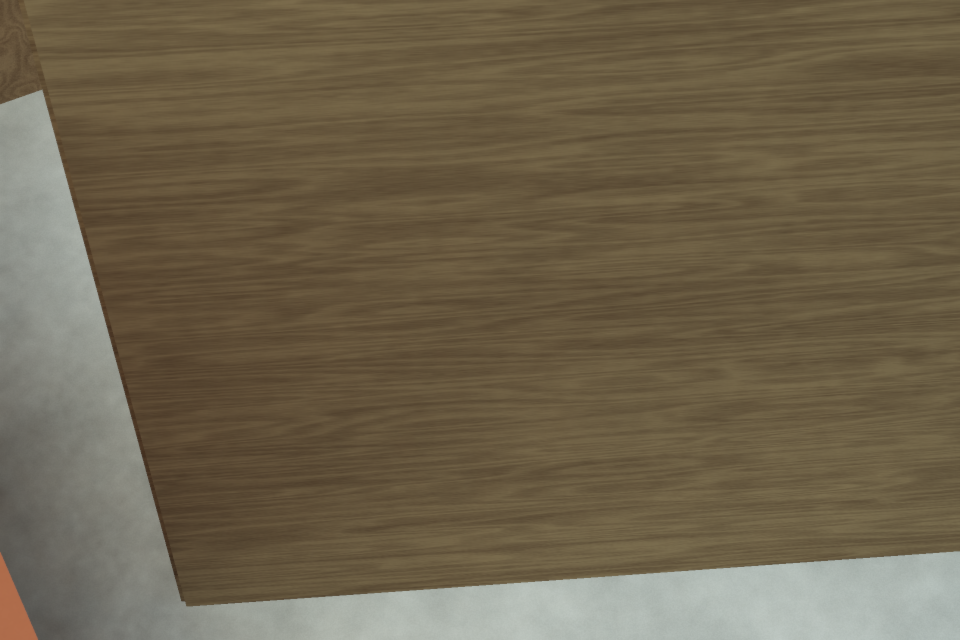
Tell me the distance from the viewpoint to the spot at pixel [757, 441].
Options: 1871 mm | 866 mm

866 mm

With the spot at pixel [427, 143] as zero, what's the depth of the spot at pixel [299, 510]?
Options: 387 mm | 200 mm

200 mm

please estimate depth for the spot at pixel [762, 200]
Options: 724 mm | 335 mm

724 mm

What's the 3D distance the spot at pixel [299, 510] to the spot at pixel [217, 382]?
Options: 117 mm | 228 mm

117 mm

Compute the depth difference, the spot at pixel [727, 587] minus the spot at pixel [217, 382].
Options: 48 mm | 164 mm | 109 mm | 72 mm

164 mm

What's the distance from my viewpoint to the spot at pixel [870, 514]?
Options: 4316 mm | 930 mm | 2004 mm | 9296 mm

930 mm

